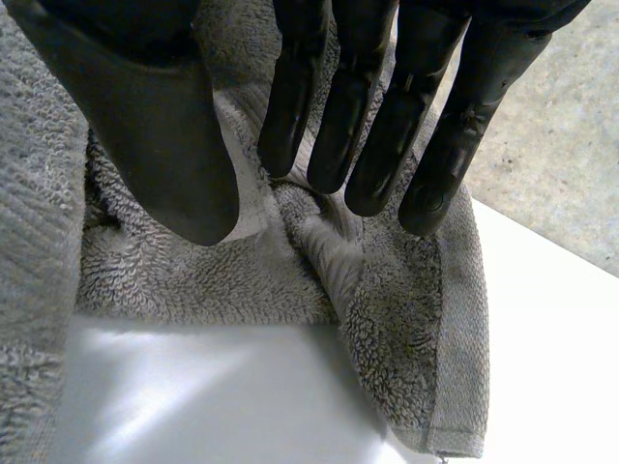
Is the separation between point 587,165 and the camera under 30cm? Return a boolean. False
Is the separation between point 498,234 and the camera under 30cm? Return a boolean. False
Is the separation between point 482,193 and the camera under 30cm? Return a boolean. False
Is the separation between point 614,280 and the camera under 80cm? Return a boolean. True
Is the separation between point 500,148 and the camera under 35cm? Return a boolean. False
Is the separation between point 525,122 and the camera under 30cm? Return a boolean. False
